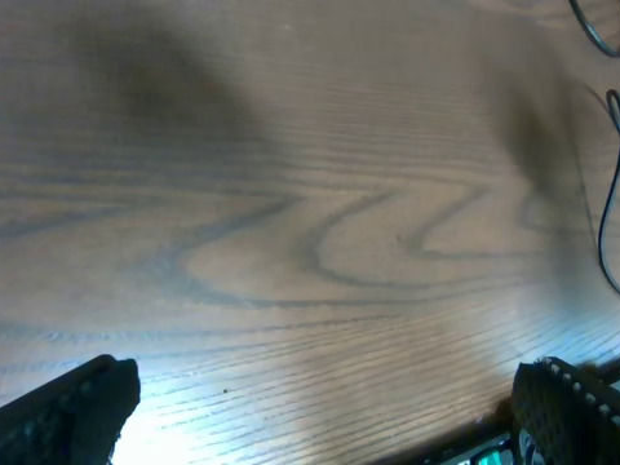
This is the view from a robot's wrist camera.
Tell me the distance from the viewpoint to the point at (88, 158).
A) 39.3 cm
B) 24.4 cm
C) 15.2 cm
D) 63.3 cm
B
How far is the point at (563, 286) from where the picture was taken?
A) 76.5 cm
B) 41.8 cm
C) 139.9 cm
B
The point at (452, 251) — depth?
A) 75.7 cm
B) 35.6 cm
B
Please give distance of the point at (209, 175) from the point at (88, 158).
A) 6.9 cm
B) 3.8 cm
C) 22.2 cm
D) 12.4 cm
A
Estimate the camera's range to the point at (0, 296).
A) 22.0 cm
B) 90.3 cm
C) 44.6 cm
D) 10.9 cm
A
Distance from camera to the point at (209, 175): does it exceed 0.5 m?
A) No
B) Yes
A
